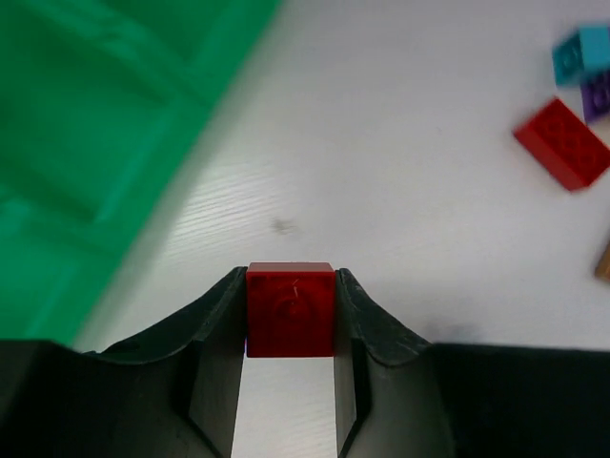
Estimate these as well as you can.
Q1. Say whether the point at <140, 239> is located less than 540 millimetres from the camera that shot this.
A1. yes

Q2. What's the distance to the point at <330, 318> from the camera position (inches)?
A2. I'd estimate 5.1 inches.

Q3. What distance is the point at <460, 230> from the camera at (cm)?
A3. The point at <460, 230> sits about 27.9 centimetres away.

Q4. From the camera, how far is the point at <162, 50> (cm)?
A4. Roughly 22.2 centimetres.

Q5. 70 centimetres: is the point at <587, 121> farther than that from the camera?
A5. no

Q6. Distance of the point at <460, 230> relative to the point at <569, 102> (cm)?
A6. 13.0 centimetres or so.

